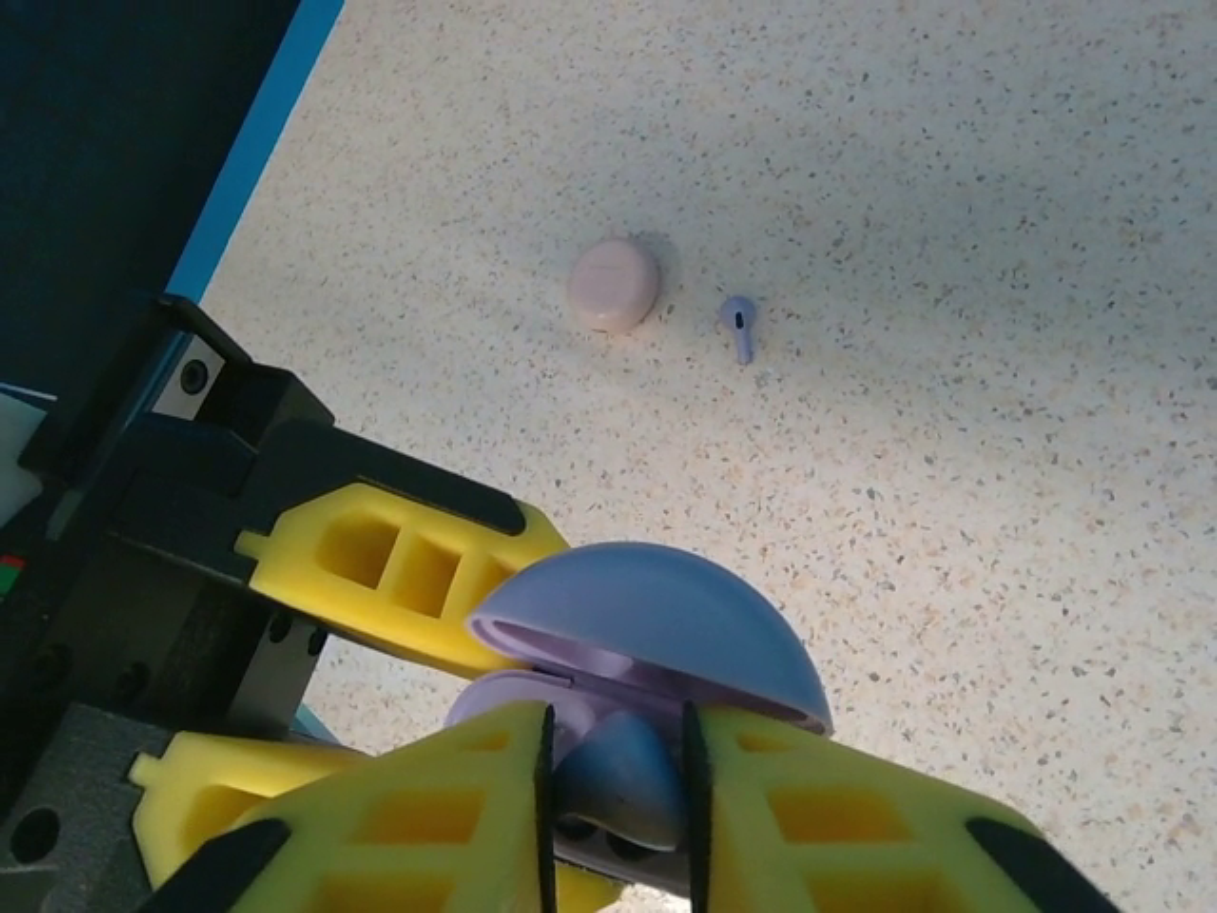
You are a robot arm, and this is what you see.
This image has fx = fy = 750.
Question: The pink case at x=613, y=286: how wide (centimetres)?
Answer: My estimate is 4.9 cm.

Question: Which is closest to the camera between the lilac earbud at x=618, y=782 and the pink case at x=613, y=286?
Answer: the lilac earbud

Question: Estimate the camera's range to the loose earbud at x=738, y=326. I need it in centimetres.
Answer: About 34.8 cm.

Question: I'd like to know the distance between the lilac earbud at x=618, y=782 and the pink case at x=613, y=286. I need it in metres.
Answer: roughly 0.315 m

